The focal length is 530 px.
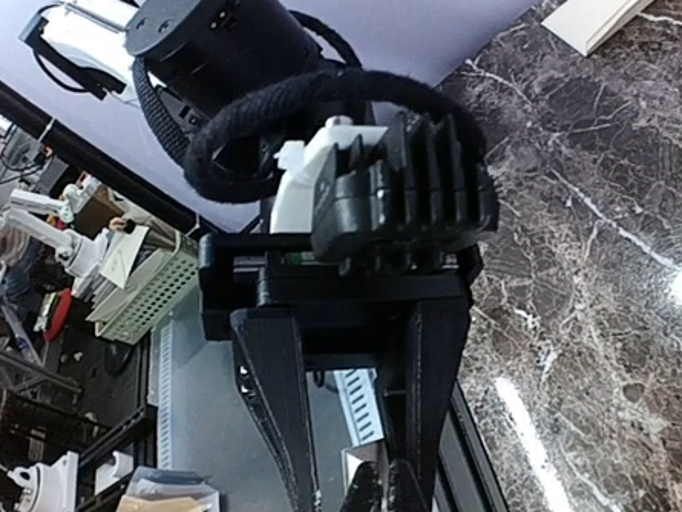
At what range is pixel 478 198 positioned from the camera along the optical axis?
0.105 m

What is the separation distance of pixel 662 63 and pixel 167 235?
2.543ft

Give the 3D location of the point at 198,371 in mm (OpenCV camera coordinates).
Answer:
(-215, 175, 762)

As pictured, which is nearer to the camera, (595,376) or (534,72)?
(595,376)

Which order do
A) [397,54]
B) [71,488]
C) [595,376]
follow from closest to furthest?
[595,376], [397,54], [71,488]

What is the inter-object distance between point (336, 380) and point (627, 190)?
1.154 ft

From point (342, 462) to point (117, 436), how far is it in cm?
50.0

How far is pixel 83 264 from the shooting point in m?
1.241

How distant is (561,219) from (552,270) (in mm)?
52

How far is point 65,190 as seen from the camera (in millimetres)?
1155

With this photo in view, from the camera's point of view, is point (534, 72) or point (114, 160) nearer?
point (534, 72)

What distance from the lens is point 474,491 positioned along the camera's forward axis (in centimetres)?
39.3

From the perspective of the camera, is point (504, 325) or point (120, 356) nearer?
point (504, 325)

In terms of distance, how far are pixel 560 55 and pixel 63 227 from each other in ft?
4.010

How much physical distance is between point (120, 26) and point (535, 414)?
43.2 cm

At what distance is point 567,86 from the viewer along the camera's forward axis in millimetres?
520

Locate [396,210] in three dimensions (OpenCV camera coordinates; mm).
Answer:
(11, -9, 103)

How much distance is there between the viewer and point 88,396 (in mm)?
2948

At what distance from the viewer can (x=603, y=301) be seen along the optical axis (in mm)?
392

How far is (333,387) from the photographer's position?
21.99 inches

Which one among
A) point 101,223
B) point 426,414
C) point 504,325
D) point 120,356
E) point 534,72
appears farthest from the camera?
point 120,356

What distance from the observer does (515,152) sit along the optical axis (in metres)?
0.534

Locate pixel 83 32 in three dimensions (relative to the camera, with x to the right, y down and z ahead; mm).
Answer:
(-197, -162, 339)
